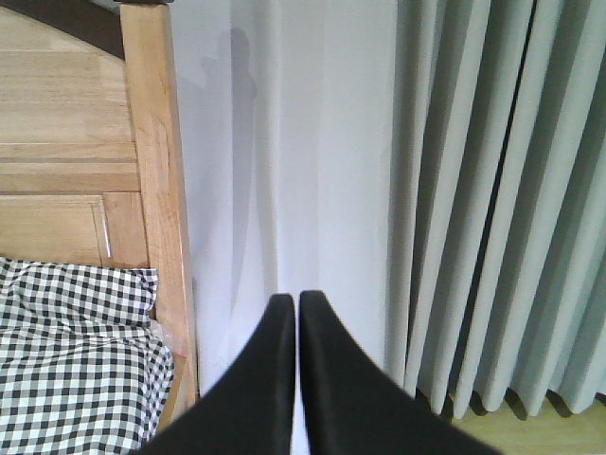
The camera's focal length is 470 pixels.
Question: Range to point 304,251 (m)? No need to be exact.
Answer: approx. 0.93 m

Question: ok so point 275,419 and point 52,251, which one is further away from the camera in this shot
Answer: point 52,251

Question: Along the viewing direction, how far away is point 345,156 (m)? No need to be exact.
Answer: approx. 0.90 m

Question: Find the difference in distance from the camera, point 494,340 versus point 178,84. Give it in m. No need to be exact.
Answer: approx. 0.37 m

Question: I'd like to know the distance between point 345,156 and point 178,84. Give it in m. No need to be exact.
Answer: approx. 0.34 m

